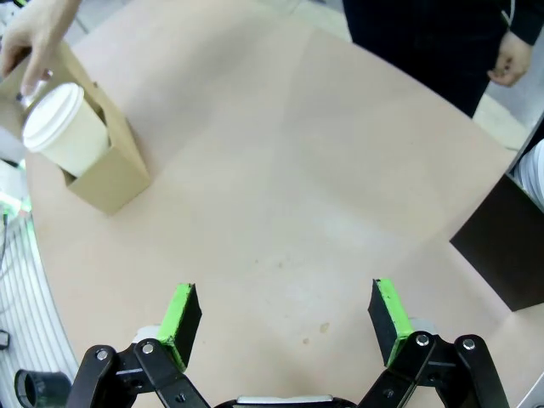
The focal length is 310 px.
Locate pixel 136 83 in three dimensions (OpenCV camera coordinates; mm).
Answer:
(-257, -240, 515)

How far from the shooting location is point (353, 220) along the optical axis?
0.323 metres

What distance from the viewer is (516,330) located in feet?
0.763

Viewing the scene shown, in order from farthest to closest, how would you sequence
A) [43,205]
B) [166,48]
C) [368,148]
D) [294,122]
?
1. [166,48]
2. [43,205]
3. [294,122]
4. [368,148]

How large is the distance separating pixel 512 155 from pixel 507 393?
0.930 feet

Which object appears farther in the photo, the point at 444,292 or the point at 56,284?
the point at 56,284

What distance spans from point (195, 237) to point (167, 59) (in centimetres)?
37.9

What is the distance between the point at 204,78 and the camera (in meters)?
0.469

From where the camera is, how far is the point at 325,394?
258 millimetres

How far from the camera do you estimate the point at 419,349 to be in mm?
87

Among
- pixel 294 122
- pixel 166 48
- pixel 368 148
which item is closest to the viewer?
pixel 368 148

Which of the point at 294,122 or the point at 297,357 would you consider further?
the point at 294,122

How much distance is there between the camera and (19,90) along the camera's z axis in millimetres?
273

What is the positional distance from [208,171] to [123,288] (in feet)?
0.610

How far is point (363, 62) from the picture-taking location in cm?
41.1

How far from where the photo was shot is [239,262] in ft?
1.090

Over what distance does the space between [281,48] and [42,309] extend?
0.723m

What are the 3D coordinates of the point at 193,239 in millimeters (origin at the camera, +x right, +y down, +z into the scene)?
(-92, 34, 356)

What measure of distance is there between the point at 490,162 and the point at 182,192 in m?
0.391

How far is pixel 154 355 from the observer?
0.088 m

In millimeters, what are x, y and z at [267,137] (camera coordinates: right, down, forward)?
(-6, -94, 390)

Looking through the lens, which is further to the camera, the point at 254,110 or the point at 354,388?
the point at 254,110

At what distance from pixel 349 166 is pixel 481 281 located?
7.78 inches
